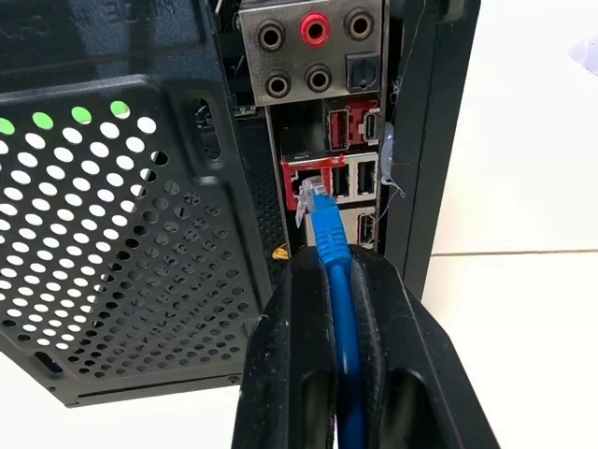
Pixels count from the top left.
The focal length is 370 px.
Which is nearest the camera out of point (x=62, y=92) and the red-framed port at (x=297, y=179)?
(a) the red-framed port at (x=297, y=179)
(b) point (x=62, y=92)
(b) point (x=62, y=92)

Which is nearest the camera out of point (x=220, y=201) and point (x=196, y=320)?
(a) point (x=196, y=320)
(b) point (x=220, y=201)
(b) point (x=220, y=201)

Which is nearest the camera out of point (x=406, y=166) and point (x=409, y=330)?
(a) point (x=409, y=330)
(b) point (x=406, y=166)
(a) point (x=409, y=330)

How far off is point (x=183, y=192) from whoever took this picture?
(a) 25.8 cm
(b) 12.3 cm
(b) 12.3 cm

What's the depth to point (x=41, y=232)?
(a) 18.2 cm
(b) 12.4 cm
(b) 12.4 cm

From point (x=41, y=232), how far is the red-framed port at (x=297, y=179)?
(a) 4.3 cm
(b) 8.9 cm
(b) 8.9 cm

